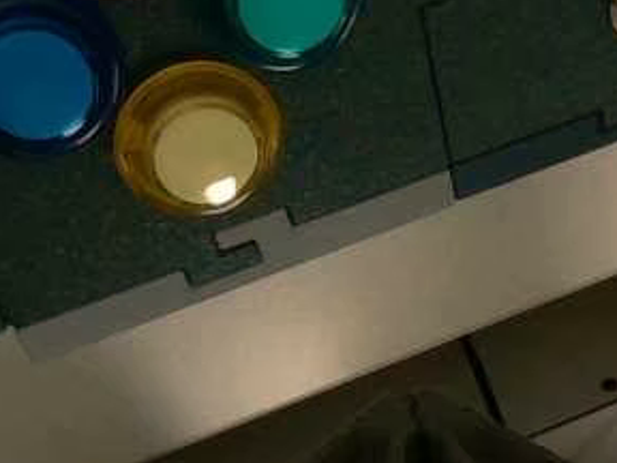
> Would you say the surface at x=408, y=284 sits under 0.1 metres away from the camera?
No.
> Camera distance of the surface at x=311, y=76? A rough figure will do.
0.19 metres.
> What's the difference between how far the surface at x=523, y=354 is and how far the surface at x=206, y=80 is from the camera? A rough figure will do.
0.34 metres.
> Does the camera see the surface at x=3, y=393 at a greater distance than the surface at x=101, y=73?
Yes.
> how about the surface at x=39, y=348, is it farther than 0.1 metres from the camera
Yes.
> I'd like to know the distance between the surface at x=206, y=80 and the surface at x=523, y=354. A rough figure will do.
0.38 metres.
> What's the as-the-crow-flies distance from the surface at x=3, y=393 to the surface at x=408, y=284? A rough figure will do.
0.14 metres.
